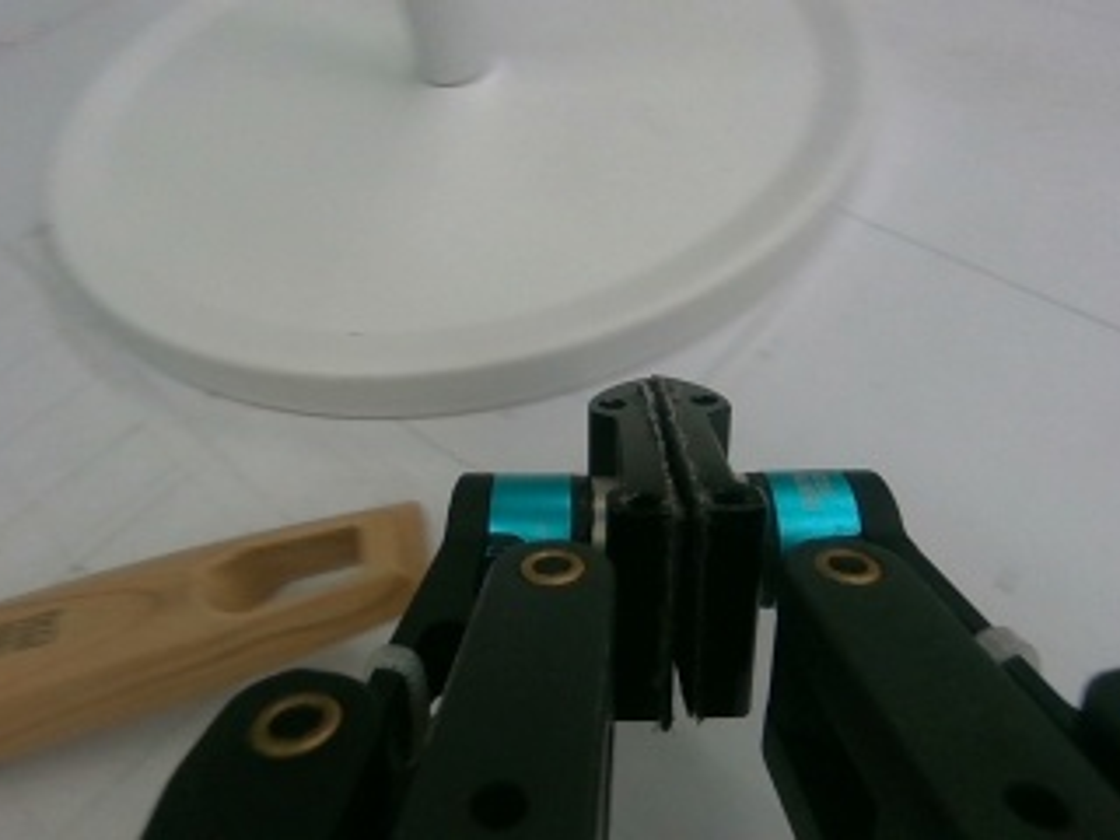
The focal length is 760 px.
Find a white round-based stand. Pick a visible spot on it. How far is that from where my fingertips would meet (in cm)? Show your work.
Where the fingertips would meet: pixel (633, 477), depth ≈ 11.2 cm
White round-based stand: pixel (397, 218), depth ≈ 16.2 cm
Ahead = object depth - fingertip depth = 16.2 - 11.2 = 5.0 cm
Right of the fingertips ≈ -4.6 cm
Down from the fingertips ≈ -5.2 cm
Distance = sqrt(ahead^2 + right^2 + down^2) = sqrt(5.0^2 + (-4.6)^2 + (-5.2)^2) = 8.6 cm
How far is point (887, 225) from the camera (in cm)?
16.1
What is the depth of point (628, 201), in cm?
15.8
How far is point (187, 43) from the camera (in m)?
0.216
